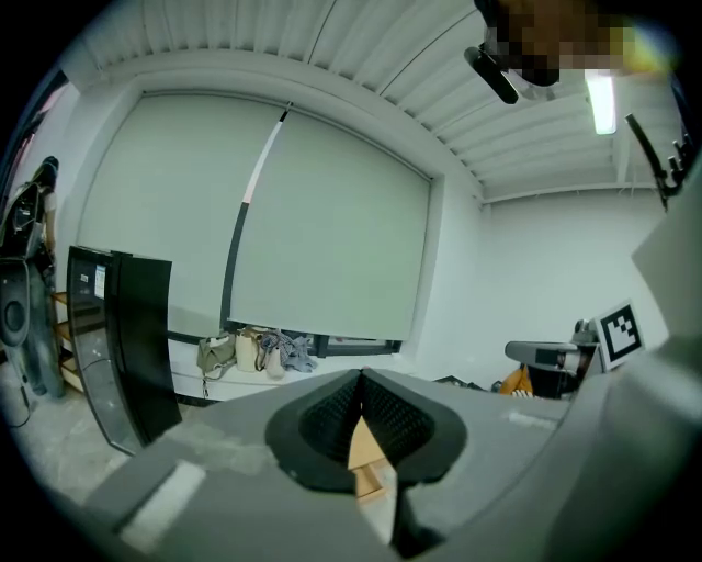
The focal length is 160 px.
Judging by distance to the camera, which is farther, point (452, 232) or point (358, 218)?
point (452, 232)

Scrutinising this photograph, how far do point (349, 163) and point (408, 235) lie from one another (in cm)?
85.8

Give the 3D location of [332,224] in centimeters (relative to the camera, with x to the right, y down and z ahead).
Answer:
(-16.0, -46.4, 125.1)

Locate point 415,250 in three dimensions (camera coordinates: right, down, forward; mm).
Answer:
(618, -324, 1568)

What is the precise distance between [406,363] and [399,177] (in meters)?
1.876

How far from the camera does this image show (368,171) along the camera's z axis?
129.9cm

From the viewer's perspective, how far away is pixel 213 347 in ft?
2.726

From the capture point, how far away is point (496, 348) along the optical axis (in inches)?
60.15

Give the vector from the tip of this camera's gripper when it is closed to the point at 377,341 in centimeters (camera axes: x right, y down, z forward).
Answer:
(29.8, 67.6, 185.1)

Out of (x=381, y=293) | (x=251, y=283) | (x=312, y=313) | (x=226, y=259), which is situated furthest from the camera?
(x=381, y=293)

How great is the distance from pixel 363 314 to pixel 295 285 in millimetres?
630

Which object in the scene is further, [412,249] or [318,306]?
[412,249]

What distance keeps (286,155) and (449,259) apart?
1769 mm

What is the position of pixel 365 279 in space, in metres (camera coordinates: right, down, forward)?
(0.109, -0.033, 1.406)

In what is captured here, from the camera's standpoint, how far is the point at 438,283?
1.516 meters

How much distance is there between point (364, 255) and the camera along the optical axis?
137.8 cm

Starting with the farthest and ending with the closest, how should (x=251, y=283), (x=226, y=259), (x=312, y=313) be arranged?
(x=312, y=313), (x=251, y=283), (x=226, y=259)

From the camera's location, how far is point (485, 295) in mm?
1751

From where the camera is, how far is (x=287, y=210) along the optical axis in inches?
44.04

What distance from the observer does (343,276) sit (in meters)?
1.334

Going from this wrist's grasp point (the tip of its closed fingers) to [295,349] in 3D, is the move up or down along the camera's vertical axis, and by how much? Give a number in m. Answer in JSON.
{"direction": "down", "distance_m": 0.409}

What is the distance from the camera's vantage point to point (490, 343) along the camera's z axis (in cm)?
159.4

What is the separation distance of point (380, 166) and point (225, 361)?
2.006 metres

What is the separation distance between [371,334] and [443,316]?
31.93 inches

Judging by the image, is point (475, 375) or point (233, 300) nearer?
point (233, 300)

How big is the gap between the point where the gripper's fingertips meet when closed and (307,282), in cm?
118.8

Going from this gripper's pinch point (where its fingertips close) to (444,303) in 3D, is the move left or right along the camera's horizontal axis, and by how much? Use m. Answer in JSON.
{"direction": "right", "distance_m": 0.951}
